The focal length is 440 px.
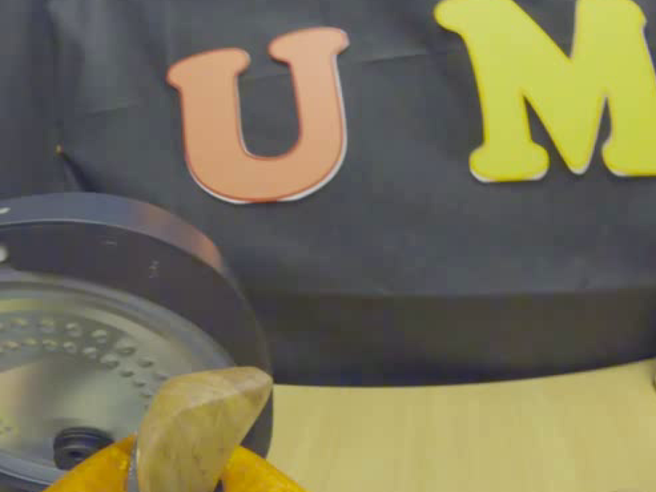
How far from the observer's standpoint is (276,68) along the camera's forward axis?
65.2 centimetres

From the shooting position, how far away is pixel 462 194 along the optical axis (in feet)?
2.021

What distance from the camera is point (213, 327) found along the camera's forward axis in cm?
14.0

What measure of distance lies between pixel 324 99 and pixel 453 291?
373 millimetres

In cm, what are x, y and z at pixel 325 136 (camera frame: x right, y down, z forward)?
(0.5, -18.8, 65.6)

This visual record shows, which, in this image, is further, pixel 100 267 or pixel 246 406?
pixel 100 267

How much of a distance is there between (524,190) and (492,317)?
0.213 metres

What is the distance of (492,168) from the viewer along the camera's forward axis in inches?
23.43

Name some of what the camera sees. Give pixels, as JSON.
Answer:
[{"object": "lid", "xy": [51, 355]}]

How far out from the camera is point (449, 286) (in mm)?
649

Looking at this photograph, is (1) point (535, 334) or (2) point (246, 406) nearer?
(2) point (246, 406)

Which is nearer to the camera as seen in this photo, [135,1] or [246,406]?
[246,406]

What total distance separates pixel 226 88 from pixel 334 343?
51.5cm

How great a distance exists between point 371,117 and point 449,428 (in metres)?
0.490

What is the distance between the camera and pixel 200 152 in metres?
0.714

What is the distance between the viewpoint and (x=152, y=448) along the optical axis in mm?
83

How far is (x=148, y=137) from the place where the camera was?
72.5 cm

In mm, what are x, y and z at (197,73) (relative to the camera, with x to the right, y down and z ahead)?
(-200, -342, 685)
